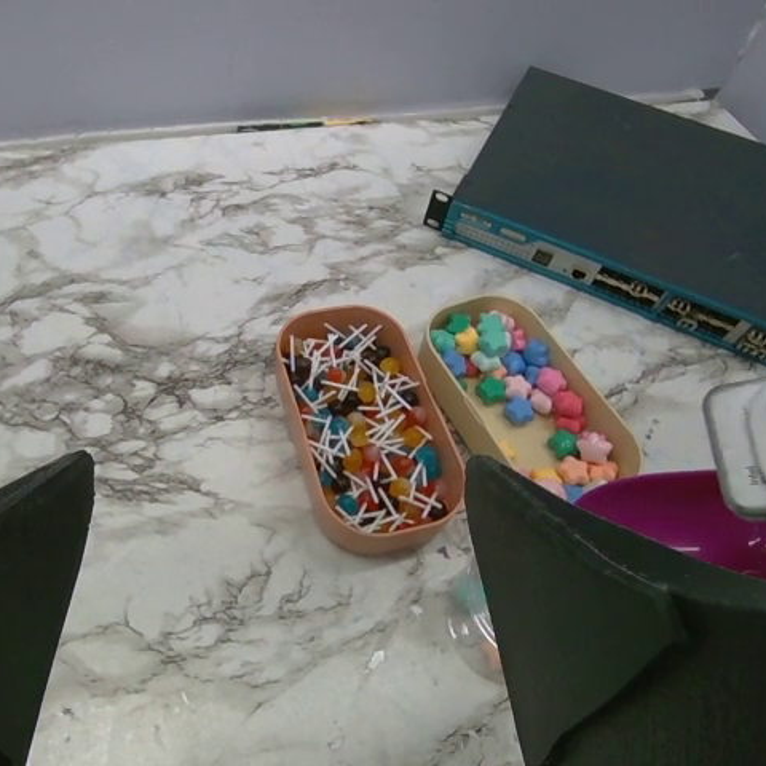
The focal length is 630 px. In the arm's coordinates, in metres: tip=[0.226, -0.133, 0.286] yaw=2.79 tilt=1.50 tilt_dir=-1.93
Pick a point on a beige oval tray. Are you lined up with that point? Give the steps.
Beige oval tray: pixel (481, 423)
Going straight down, the gripper lands at: (253, 690)
Gap right in the image ≈ 0.153 m
Gap up in the image ≈ 0.168 m
Image right, in the arm's axes = (cos(yaw), sin(yaw)) = (cos(2.79), sin(2.79)) = (-0.939, 0.344)
Image up, in the arm's axes = (-sin(yaw), cos(yaw)) = (-0.344, -0.939)
Move = gap right * image right + gap up * image up = 0.153 * (-0.939, 0.344) + 0.168 * (-0.344, -0.939) = (-0.201, -0.105) m
New position = tip + move = (0.226, -0.133) + (-0.201, -0.105) = (0.025, -0.238) m
Distance to move = sqrt((-0.201)^2 + (-0.105)^2) = 0.227 m
Lined up (within 0.02 m)? 0.227 >= 0.02, so no
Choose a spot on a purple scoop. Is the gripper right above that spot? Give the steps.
Purple scoop: pixel (675, 509)
Going straight down, the gripper lands at: (253, 690)
Gap right in the image ≈ 0.217 m
Gap up in the image ≈ 0.068 m
Image right, in the arm's axes = (cos(yaw), sin(yaw)) = (cos(2.79), sin(2.79)) = (-0.939, 0.344)
Image up, in the arm's axes = (-sin(yaw), cos(yaw)) = (-0.344, -0.939)
Move = gap right * image right + gap up * image up = 0.217 * (-0.939, 0.344) + 0.068 * (-0.344, -0.939) = (-0.227, 0.011) m
New position = tip + move = (0.226, -0.133) + (-0.227, 0.011) = (-0.001, -0.122) m
Distance to move = sqrt((-0.227)^2 + 0.011^2) = 0.227 m
Lined up (within 0.02 m)? 0.227 >= 0.02, so no
